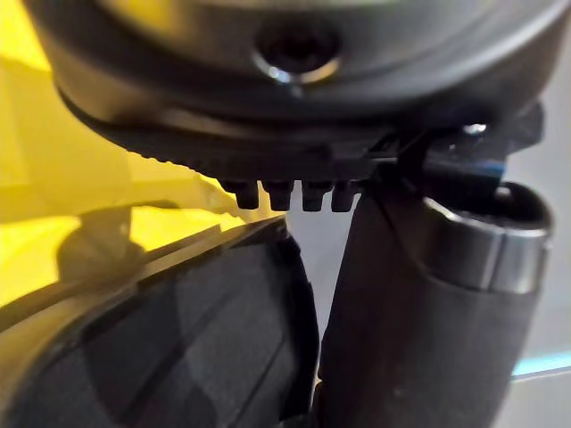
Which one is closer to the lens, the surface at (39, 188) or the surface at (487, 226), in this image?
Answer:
The surface at (487, 226).
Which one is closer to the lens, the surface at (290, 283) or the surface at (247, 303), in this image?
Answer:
The surface at (247, 303).
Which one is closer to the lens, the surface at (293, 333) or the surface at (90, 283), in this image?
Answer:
The surface at (90, 283).
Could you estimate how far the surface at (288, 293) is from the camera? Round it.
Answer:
6 in.
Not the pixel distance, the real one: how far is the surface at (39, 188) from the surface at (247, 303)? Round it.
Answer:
3 in.
